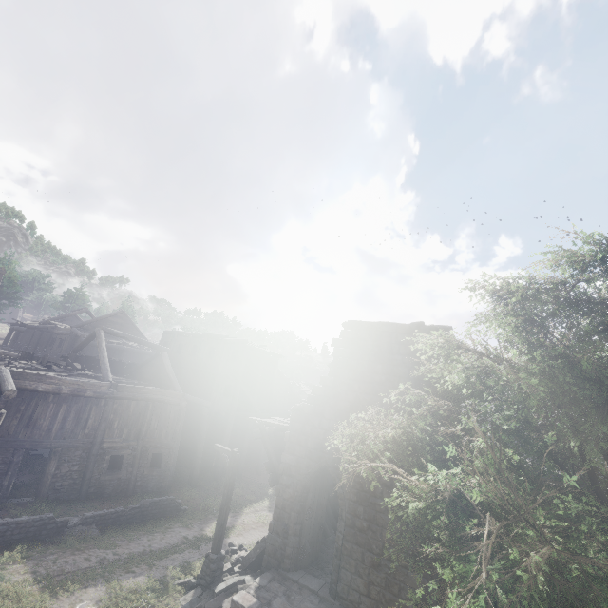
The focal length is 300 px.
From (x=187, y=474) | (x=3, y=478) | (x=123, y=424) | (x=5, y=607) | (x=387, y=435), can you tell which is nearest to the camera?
(x=387, y=435)

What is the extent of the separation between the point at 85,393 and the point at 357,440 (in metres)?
16.1

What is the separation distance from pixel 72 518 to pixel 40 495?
2.84m

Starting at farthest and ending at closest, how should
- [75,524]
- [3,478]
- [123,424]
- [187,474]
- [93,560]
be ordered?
1. [187,474]
2. [123,424]
3. [3,478]
4. [75,524]
5. [93,560]

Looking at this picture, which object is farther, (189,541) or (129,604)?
(189,541)

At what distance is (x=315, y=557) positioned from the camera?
12258 millimetres

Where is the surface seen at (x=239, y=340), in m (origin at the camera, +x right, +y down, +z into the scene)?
(-5.35, 3.05, 25.36)

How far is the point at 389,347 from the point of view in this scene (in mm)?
11844

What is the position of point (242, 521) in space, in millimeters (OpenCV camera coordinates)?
(-3468, 12284, 17203)

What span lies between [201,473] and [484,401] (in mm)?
22949

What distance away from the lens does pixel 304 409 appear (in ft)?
41.7

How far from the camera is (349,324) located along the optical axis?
1290cm

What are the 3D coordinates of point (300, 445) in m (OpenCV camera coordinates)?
(-0.14, 5.76, 12.41)

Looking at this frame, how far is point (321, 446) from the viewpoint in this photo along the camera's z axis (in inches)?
472

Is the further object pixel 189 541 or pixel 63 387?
pixel 63 387

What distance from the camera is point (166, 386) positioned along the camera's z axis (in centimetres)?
2189

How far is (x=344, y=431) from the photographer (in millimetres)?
5848

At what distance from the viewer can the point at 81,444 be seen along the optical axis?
51.8ft

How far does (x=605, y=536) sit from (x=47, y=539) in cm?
1712

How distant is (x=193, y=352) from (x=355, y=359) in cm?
1826

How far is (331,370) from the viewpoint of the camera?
1273 centimetres

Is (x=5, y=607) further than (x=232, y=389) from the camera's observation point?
No

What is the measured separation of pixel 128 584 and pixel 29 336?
37309 millimetres
